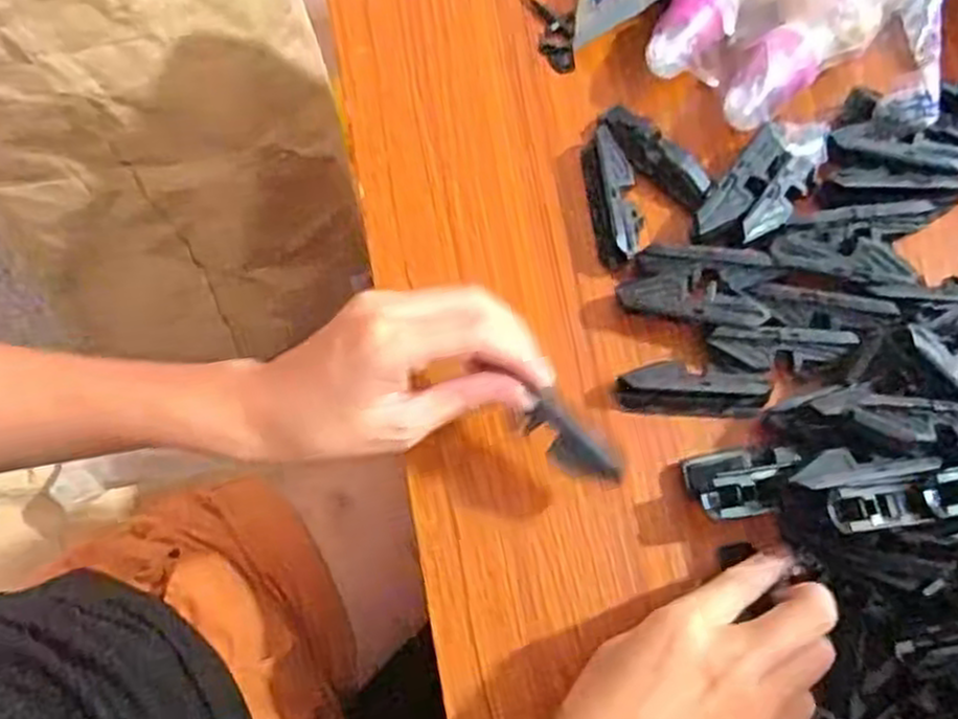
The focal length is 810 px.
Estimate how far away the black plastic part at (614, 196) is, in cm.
40.8
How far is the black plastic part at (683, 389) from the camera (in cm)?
38.5
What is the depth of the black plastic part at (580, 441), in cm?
33.5
